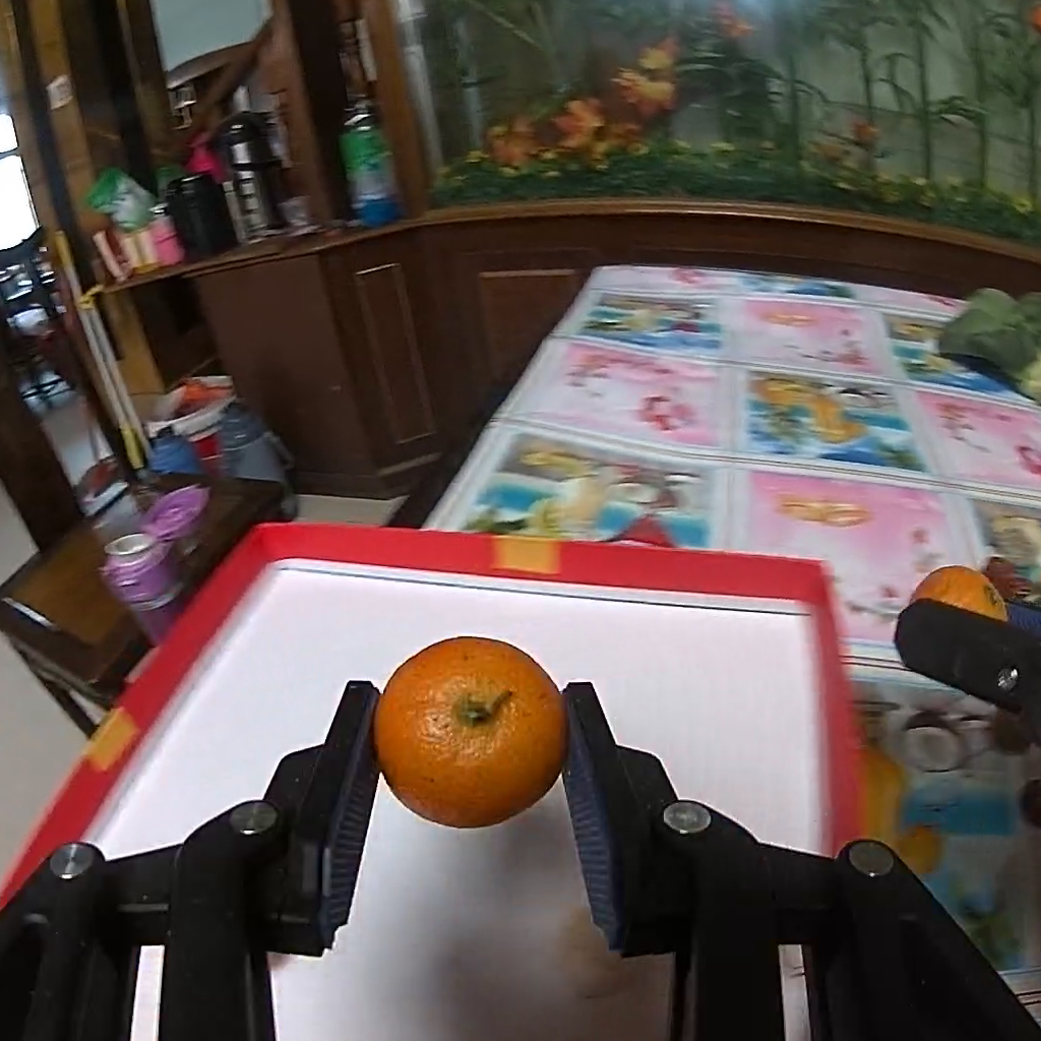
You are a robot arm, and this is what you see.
the orange at pixel [468, 718] real width: 3.4 centimeters
the orange at pixel [468, 718] camera depth: 10.3 centimeters
